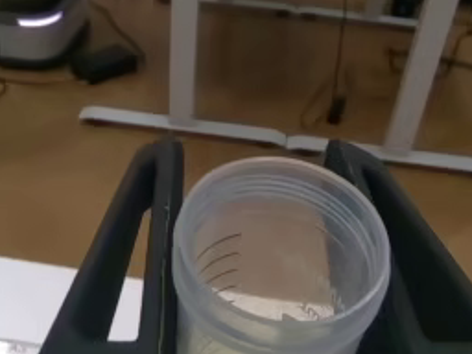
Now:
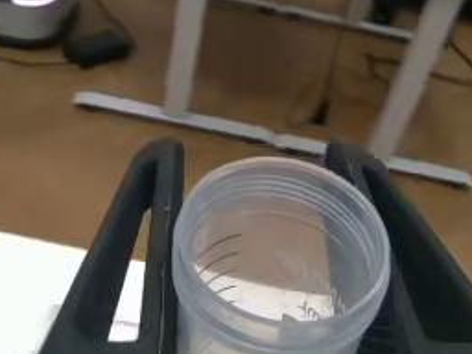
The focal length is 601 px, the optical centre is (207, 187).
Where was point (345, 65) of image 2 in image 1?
[360, 61]
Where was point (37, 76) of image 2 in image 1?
[46, 95]
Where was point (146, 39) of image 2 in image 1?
[155, 51]
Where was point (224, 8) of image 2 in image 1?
[239, 14]
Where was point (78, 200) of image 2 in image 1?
[81, 215]
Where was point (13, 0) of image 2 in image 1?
[20, 23]
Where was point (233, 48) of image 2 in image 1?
[245, 53]
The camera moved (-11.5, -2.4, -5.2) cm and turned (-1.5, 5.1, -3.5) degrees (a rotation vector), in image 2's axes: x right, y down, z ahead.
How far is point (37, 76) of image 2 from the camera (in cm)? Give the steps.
Same point in image 1: (46, 95)
Lens distortion: small
Without the rotation = (46, 95) rotated by (1.5, -5.1, 3.5) degrees = (-7, 64)
Disparity in x = -7 - 37 = -44 px
Pixels from centre = -7 - 207 = -214 px
Depth = (focal length · move right - pixels from centre · move ahead) / disparity = (601 · (-11.5) - (-214) · (-5.2)) / (-44) = (-6911.5 - 1112.8) / (-44) = -8024.3 / (-44) = 182.4 cm
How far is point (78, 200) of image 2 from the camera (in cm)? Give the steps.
Same point in image 1: (81, 215)
Lens distortion: small
Without the rotation = (81, 215) rotated by (1.5, -5.1, 3.5) degrees = (23, 190)
Disparity in x = 23 - 78 = -55 px
Pixels from centre = 23 - 207 = -184 px
Depth = (focal length · move right - pixels from centre · move ahead) / disparity = (601 · (-11.5) - (-184) · (-5.2)) / (-55) = (-6911.5 - 956.8) / (-55) = -7868.3 / (-55) = 143.1 cm
